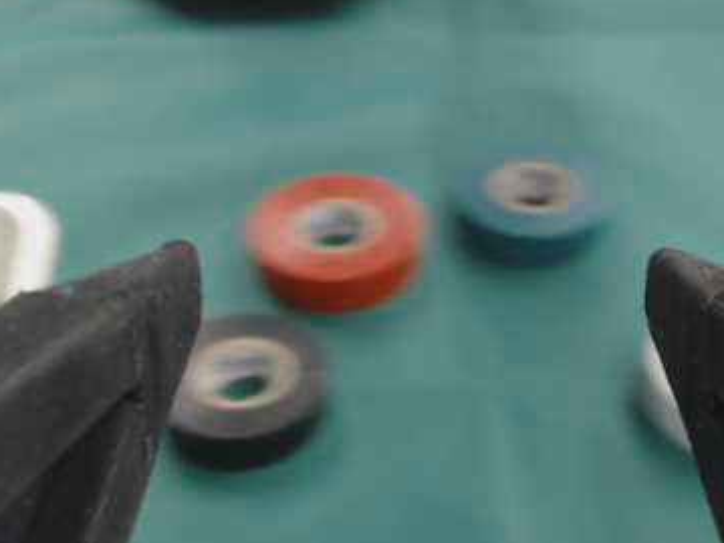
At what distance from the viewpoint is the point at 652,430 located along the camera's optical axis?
0.500m

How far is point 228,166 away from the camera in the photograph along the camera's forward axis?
0.626m

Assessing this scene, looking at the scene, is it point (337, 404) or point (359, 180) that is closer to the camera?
point (337, 404)

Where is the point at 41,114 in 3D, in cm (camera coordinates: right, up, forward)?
(-16.3, 8.0, 65.9)

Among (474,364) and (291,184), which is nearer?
(474,364)

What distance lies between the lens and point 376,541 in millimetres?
462

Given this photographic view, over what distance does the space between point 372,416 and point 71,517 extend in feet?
1.228

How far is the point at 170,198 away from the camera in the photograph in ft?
1.995

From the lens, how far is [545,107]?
667 mm

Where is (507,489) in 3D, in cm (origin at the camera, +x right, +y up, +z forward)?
(5.4, -8.1, 47.9)

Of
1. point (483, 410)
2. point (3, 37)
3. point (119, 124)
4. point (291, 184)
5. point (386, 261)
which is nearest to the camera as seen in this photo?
point (483, 410)

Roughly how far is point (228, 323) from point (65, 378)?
0.408 metres

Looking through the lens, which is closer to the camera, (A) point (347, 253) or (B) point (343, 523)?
(B) point (343, 523)

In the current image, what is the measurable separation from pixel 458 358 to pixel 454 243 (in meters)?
0.073

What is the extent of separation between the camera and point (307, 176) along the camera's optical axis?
62.0 cm

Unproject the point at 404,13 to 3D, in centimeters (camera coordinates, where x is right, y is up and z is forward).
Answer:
(2.4, 14.9, 73.7)

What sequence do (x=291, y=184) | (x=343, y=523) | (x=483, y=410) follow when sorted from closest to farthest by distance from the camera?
(x=343, y=523) → (x=483, y=410) → (x=291, y=184)

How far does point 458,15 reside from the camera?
0.738 meters

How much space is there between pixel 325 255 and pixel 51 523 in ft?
1.374

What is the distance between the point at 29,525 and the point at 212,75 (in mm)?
569

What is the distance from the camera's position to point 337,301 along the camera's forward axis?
0.547 meters

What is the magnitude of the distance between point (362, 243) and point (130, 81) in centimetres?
19.6

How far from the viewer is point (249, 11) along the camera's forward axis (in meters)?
0.737
